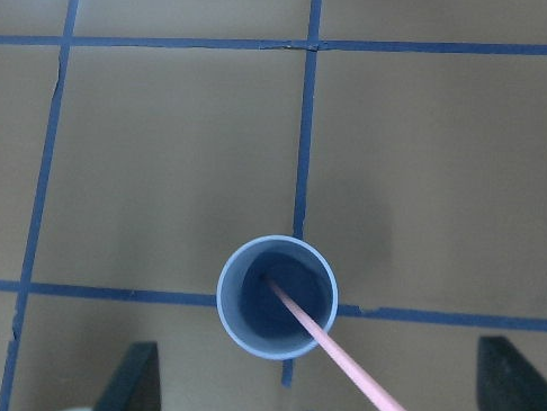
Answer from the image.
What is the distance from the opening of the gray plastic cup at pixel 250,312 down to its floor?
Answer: approximately 10.4 cm
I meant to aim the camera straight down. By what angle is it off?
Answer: approximately 10°
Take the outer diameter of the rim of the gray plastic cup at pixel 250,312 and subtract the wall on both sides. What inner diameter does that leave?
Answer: approximately 7.2 cm
